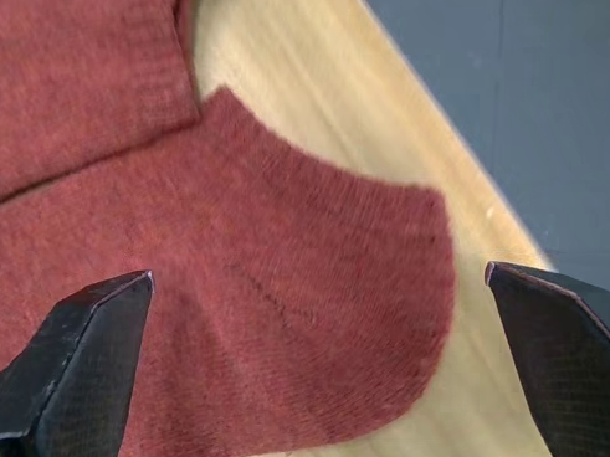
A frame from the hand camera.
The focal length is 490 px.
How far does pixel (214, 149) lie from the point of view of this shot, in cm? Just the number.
14.2
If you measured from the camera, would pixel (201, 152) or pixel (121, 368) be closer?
pixel (121, 368)
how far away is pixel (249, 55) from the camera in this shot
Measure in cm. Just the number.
15.2
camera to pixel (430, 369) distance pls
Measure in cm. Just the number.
13.4
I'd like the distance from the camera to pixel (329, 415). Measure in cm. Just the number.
12.9
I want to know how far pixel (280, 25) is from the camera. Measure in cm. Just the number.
15.5
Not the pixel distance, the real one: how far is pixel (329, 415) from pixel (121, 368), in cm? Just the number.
6.6
